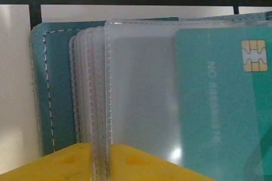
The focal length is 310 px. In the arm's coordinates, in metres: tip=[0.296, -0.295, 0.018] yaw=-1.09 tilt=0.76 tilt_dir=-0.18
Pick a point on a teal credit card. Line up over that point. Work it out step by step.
Teal credit card: at (259, 108)
Where the gripper would land: (96, 158)
Gap right in the picture ≈ 0.053 m
Gap up in the picture ≈ 0.014 m
Picture right, in the arm's axes = (cos(yaw), sin(yaw)) = (cos(-1.09), sin(-1.09)) = (0.462, -0.887)
Picture up, in the arm's axes = (-sin(yaw), cos(yaw)) = (0.887, 0.462)
Move = gap right × picture right + gap up × picture up = 0.053 × (0.462, -0.887) + 0.014 × (0.887, 0.462) = (0.037, -0.041) m
Goal = tip + move = (0.296, -0.295) + (0.037, -0.041) = (0.333, -0.336) m
Length of the move = √(0.037² + (-0.041)²) = 0.055 m
Lined up before the move (within 0.02 m)? 0.055 ≥ 0.02, so no
